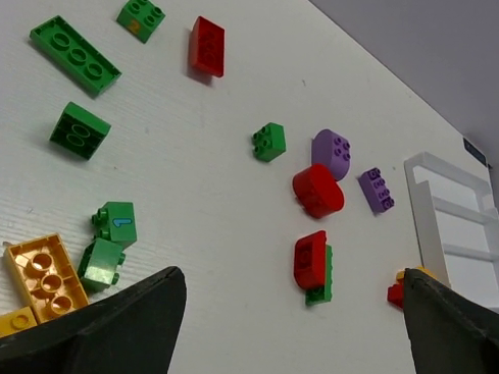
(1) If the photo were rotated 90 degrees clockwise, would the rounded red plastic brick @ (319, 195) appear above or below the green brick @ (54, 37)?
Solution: below
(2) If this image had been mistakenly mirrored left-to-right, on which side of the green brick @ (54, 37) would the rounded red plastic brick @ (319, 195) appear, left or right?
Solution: left
